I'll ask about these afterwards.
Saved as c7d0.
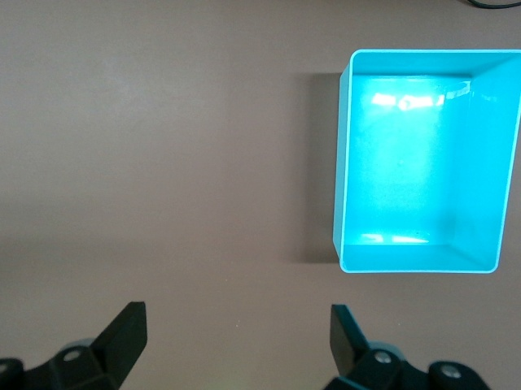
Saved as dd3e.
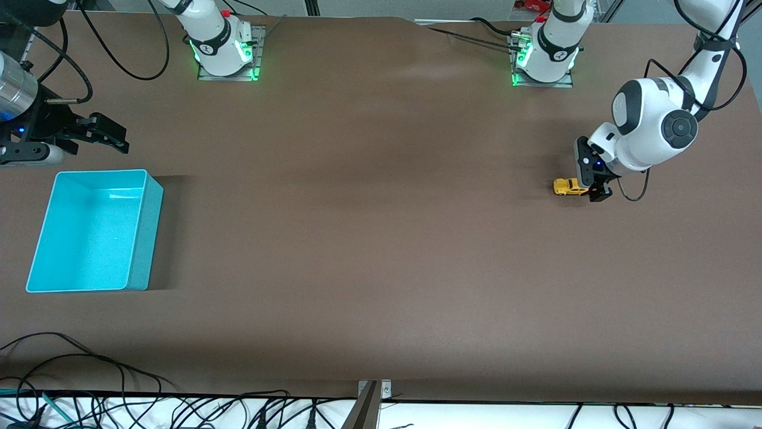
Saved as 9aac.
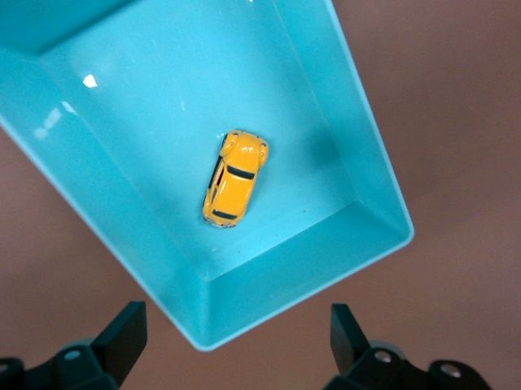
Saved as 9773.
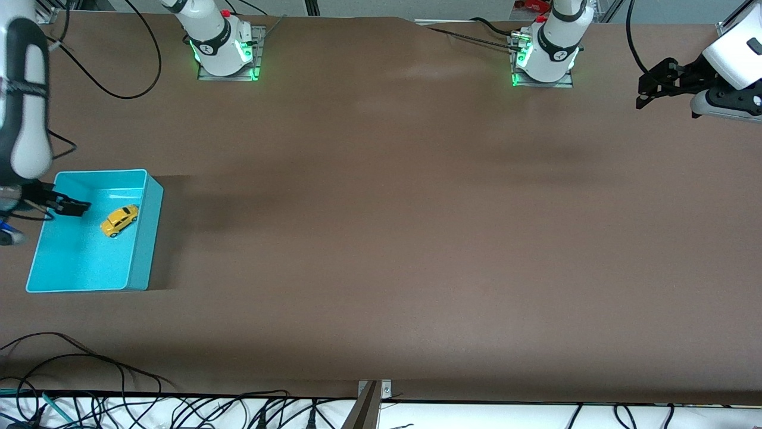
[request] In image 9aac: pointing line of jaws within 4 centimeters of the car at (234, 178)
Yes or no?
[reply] No.
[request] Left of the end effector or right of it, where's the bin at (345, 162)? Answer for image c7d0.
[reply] right
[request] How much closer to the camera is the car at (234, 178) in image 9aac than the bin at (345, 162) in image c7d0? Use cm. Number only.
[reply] 13.4
